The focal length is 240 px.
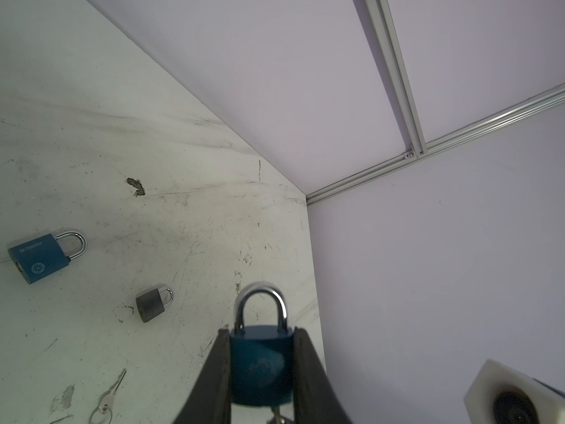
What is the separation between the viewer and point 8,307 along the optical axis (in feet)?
0.678

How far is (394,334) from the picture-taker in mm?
667

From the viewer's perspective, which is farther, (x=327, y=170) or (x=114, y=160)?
(x=327, y=170)

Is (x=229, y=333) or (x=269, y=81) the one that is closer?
(x=229, y=333)

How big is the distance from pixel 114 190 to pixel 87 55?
0.687ft

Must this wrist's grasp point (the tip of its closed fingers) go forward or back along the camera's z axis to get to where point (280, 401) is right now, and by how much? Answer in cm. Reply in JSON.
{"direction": "back", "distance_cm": 3.2}

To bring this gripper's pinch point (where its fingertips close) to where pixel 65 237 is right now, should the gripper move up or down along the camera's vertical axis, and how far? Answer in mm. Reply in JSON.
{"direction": "up", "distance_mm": 22}

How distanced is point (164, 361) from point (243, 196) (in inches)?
13.86

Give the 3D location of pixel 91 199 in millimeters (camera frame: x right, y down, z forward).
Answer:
(-251, -15, 294)

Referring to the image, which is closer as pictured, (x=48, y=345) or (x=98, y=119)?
(x=48, y=345)

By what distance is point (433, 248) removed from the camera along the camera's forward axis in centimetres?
68.2

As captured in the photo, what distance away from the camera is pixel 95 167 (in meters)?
0.309

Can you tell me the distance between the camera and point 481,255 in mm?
623

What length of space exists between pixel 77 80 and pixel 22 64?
2.31 inches

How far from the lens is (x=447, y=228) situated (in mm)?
679

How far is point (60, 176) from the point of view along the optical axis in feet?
0.890

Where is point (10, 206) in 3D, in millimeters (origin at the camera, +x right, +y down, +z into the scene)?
(-285, -5, 227)

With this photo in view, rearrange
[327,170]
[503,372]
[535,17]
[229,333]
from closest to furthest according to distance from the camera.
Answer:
[229,333] < [503,372] < [535,17] < [327,170]

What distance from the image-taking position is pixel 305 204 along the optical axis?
2.915 ft

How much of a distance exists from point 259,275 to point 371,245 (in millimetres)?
409

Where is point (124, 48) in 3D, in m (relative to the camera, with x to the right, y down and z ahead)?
(-0.288, -0.277, 0.408)

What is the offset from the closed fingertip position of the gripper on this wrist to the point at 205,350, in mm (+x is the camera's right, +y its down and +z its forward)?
(-114, 154, 275)

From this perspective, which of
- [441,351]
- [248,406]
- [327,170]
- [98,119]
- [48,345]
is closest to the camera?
[248,406]

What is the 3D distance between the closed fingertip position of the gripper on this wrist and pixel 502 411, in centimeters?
11.6

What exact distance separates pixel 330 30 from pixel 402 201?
1.650 feet

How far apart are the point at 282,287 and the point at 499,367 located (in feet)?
1.647

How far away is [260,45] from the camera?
48.5cm
